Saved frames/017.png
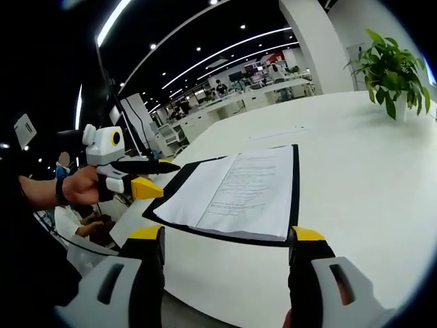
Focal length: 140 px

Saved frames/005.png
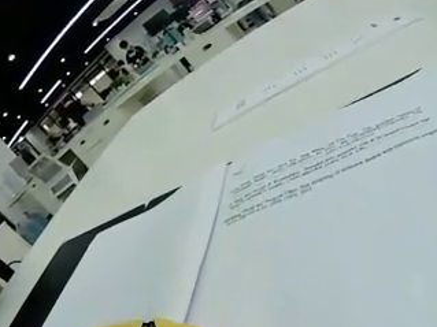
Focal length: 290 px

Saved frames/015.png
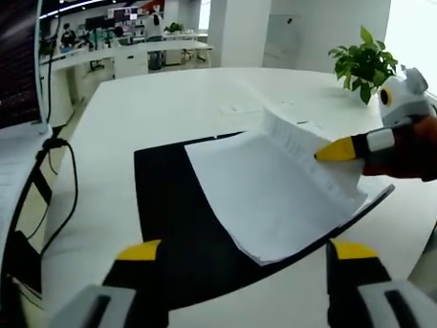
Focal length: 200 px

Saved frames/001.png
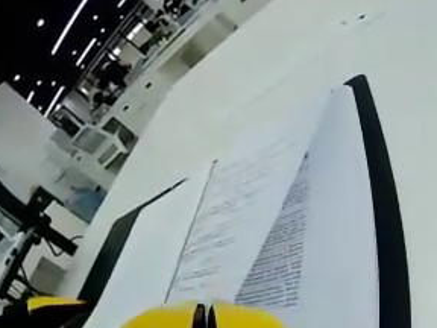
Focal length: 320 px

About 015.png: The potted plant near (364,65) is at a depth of 0.66 m.
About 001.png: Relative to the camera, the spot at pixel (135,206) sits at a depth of 0.55 m.
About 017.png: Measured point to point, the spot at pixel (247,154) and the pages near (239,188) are 0.16 m apart.
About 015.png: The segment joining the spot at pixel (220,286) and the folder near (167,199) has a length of 0.16 m.
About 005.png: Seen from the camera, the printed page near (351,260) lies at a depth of 0.10 m.
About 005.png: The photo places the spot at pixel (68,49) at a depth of 5.03 m.
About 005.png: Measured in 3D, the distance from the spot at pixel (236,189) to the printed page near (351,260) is 0.10 m.
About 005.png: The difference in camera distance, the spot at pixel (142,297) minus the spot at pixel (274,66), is -0.24 m.
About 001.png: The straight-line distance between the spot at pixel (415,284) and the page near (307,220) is 0.09 m.
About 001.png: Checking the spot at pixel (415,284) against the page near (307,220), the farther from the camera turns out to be the page near (307,220).
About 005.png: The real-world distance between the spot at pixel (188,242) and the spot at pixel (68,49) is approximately 6.17 m.
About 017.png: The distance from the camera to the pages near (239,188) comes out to 0.34 m.
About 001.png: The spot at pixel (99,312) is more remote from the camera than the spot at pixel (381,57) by 0.08 m.
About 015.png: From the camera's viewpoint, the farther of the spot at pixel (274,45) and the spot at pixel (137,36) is the spot at pixel (137,36).
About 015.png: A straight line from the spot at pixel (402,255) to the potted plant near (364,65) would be 0.85 m long.
